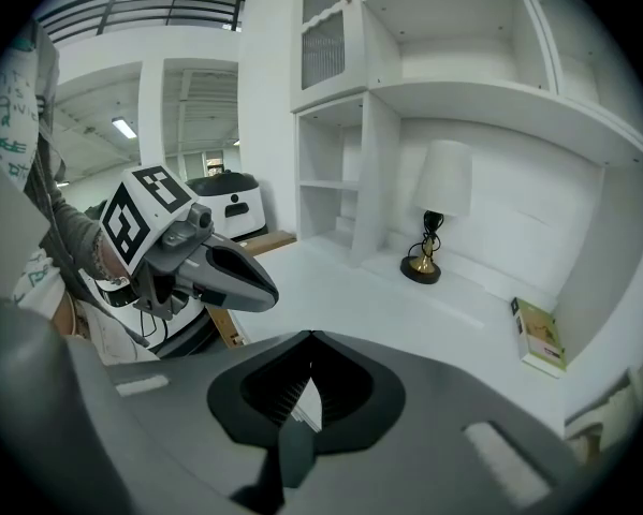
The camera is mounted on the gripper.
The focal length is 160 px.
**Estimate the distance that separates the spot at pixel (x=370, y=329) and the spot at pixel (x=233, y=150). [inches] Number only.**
254.6

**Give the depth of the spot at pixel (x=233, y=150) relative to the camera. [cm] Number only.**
450.5

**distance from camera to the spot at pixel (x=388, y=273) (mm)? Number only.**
488

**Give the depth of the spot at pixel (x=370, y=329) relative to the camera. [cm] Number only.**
32.0

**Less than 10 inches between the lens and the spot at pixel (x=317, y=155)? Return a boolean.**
false

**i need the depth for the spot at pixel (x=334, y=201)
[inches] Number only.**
28.5

